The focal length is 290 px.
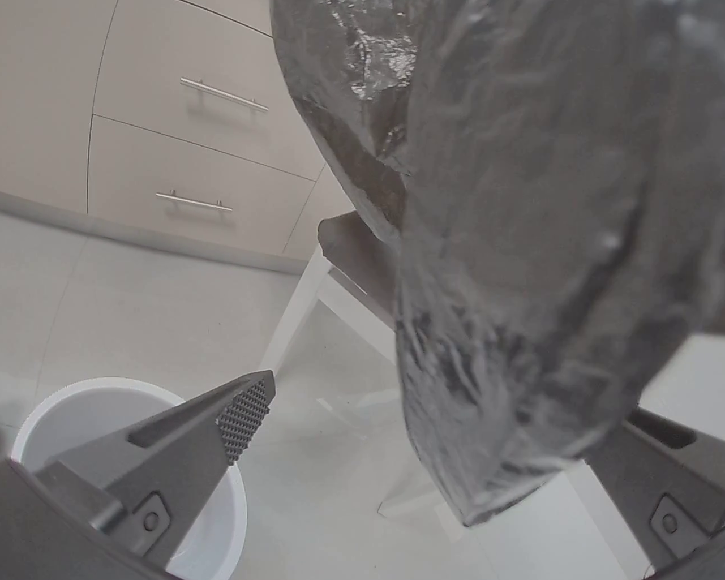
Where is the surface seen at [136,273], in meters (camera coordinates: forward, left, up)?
(0.602, 0.525, 0.019)

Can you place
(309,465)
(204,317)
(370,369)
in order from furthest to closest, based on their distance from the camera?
(370,369) > (204,317) > (309,465)

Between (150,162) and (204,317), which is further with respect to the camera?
(204,317)

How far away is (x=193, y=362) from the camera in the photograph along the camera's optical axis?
0.562 metres

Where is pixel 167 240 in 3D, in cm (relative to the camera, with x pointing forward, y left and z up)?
(65.3, 48.2, 10.2)

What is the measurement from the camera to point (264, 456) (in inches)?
20.30

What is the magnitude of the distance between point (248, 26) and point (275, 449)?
72.9 centimetres

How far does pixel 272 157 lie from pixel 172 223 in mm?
267

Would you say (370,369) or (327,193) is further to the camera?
(370,369)

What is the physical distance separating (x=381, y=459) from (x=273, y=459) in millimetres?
232

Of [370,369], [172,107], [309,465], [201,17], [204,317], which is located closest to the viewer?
[201,17]

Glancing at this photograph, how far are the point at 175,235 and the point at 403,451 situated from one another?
70.1 centimetres

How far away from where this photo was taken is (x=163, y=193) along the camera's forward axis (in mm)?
510

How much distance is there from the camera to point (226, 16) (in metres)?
0.307

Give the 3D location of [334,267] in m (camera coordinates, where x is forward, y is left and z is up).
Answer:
(0.332, 0.032, 0.024)

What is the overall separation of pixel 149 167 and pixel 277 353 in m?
0.417

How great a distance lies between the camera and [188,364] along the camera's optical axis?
0.554 meters

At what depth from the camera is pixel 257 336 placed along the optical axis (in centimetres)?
68.3

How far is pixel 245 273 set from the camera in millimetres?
785

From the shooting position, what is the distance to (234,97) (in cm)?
40.4

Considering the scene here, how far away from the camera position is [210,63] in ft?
1.176

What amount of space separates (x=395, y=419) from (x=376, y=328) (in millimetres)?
470

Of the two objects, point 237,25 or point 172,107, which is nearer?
point 237,25
